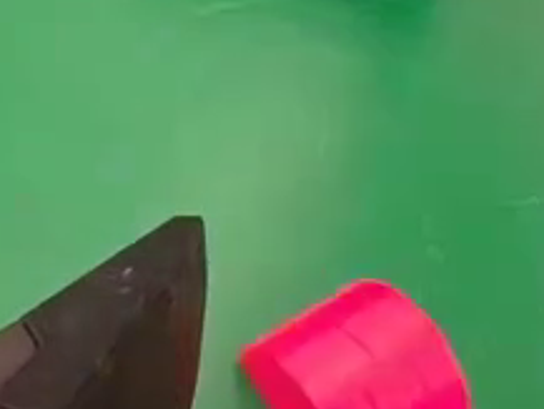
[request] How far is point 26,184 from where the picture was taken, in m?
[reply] about 0.180 meters
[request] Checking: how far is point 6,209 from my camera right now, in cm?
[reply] about 17.6 centimeters
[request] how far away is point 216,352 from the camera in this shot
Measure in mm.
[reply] about 167 millimeters
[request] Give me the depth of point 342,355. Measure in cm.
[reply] about 15.1 centimeters
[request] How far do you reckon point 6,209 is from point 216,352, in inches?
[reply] about 2.1 inches
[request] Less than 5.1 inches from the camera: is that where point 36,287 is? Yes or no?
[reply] no
